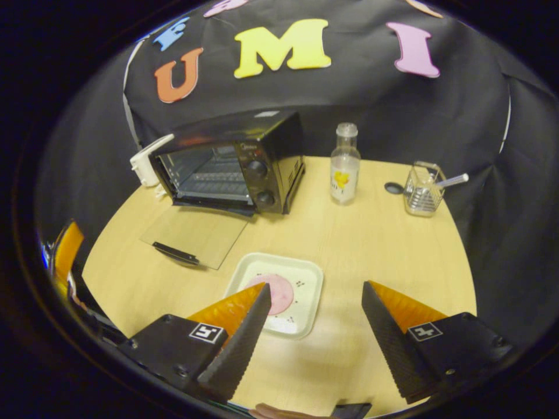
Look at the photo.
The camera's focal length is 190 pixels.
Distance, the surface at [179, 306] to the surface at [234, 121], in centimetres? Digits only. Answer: 48.7
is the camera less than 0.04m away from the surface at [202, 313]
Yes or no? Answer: no
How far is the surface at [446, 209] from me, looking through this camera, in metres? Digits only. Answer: 0.336
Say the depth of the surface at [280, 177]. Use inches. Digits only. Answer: 13.9
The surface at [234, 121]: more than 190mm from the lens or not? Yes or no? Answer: yes
